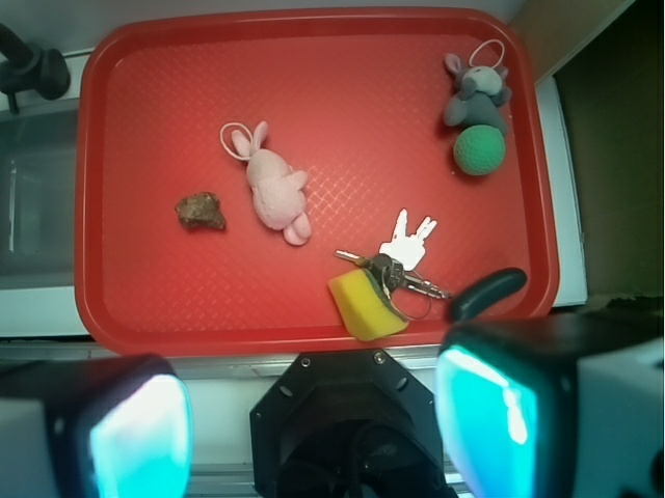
What is the distance between the dark teal handle at x=486, y=293 and the yellow sponge at x=367, y=302, measured point to point? 104 millimeters
What is the distance between the gray animal at x=475, y=95 and the red tray at x=343, y=93, measured point to point? 116 millimeters
What is the distance between the green crocheted ball at x=479, y=150 and the pink plush bunny at x=273, y=187, measured point to point? 172 millimeters
What does the brown rock at x=200, y=211 measure across? 36 millimeters
Tell me how wide the dark teal handle at x=486, y=293 is. 24 millimeters
Give me the width of the green crocheted ball at x=479, y=150, please. 42 millimeters
how long is the dark teal handle at x=486, y=293 75 millimeters
How far does the red tray at x=343, y=93 lie from the point of view of this shot? 317 millimeters
